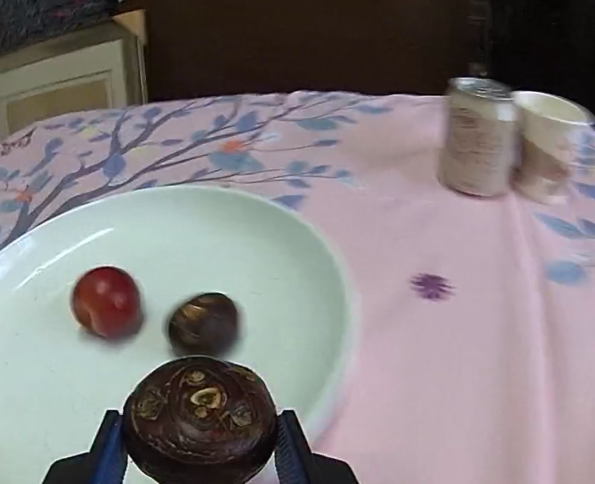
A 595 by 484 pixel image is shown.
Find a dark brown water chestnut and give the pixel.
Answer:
[200,439]

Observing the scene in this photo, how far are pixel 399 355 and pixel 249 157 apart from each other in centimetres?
25.6

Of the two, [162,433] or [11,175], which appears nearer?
[162,433]

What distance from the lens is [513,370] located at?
0.219 meters

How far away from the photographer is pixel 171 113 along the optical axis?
0.528 m

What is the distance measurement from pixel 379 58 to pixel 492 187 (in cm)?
77.2

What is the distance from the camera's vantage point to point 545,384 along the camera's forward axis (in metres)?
0.209

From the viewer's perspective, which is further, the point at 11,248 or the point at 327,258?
the point at 11,248

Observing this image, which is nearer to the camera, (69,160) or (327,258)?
(327,258)

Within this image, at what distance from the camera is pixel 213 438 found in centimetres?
9.9

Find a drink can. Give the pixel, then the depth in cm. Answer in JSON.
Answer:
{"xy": [479, 137], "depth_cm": 33.0}

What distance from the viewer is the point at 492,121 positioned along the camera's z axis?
0.320 metres

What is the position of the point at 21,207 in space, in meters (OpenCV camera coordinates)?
(-0.277, -0.044, 0.388)

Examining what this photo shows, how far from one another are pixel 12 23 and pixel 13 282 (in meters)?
1.375

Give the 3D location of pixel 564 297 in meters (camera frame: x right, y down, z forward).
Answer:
(0.186, 0.029, 0.261)

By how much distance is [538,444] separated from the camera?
0.591 ft

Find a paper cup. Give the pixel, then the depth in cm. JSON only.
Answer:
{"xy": [547, 144], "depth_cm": 32.4}

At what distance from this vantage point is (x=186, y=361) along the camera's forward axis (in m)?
0.120

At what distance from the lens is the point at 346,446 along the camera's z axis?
0.190 meters

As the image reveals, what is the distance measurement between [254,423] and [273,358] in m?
0.117
